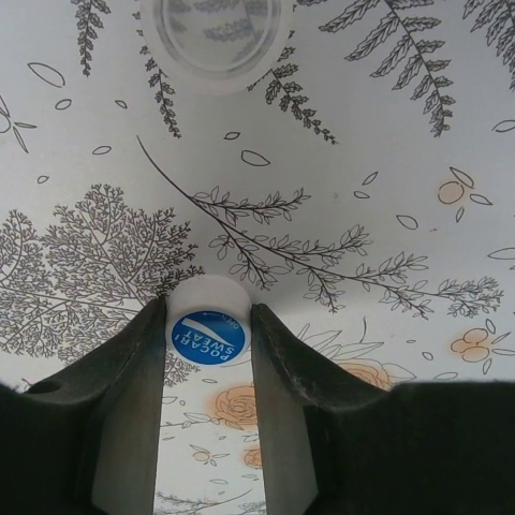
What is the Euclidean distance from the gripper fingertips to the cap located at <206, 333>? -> approx. 1.0 centimeters
